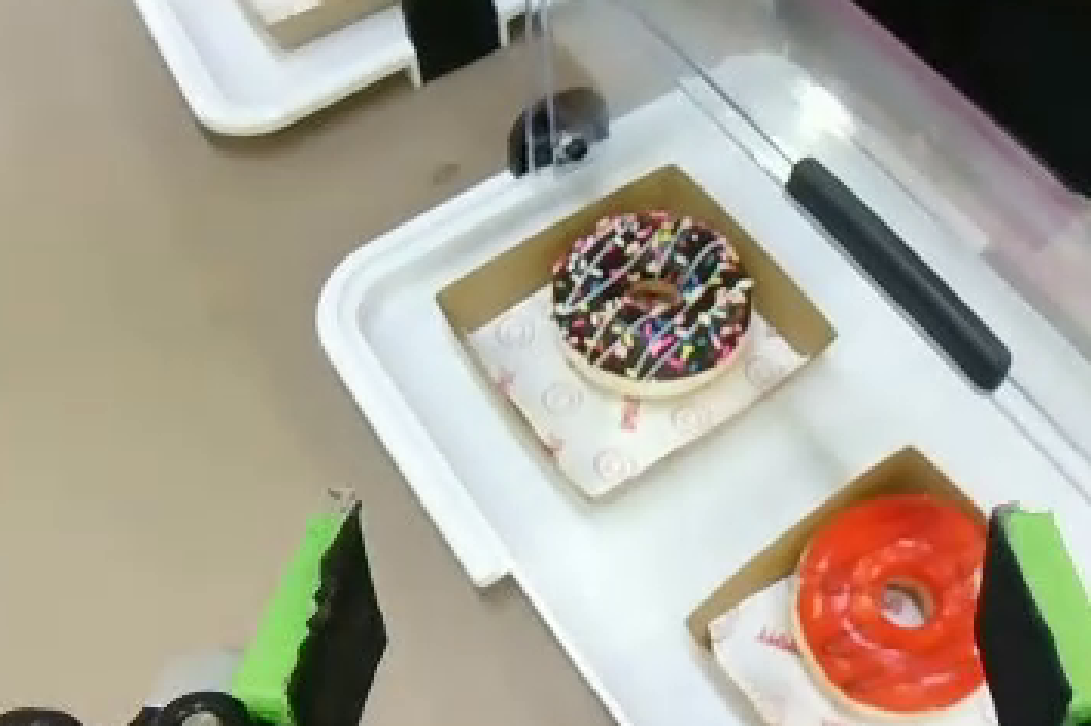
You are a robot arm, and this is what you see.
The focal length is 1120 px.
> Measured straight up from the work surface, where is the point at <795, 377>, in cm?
1.9
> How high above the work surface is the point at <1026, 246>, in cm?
17.9
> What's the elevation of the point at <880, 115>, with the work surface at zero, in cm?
17.9
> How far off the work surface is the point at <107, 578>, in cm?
0.0
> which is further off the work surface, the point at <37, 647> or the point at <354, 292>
point at <354, 292>
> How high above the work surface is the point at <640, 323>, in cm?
4.1
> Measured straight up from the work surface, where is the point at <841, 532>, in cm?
3.1
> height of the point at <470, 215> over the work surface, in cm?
2.2
